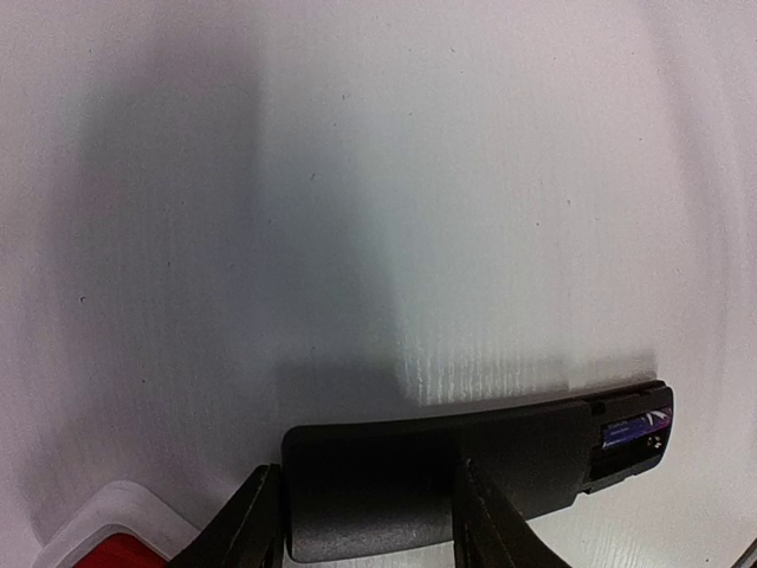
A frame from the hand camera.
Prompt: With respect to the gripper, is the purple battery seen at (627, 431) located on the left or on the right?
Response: Right

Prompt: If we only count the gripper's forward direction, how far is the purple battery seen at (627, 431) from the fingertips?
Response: 1.9 cm

